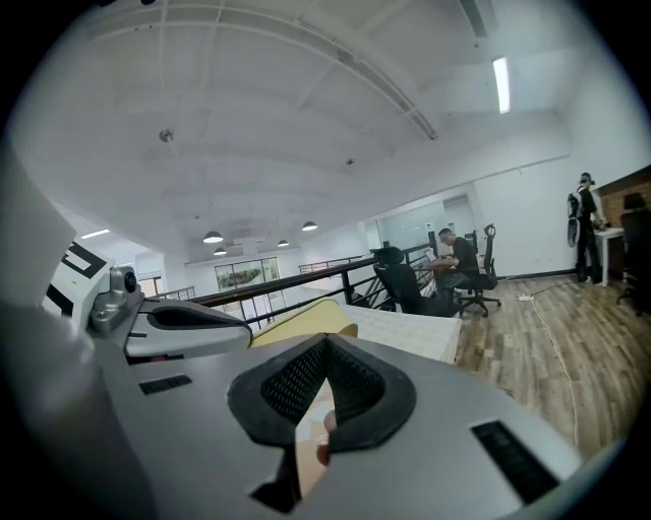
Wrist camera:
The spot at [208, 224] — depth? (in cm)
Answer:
Approx. 477.8 cm
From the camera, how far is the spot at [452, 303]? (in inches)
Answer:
Approx. 41.4 in
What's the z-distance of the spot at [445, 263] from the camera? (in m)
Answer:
Approx. 1.721 m
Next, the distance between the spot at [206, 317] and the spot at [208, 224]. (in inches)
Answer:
Approx. 253.9 in
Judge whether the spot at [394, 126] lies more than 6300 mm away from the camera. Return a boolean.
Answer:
False
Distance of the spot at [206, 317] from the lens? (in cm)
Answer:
Approx. 11.3 cm
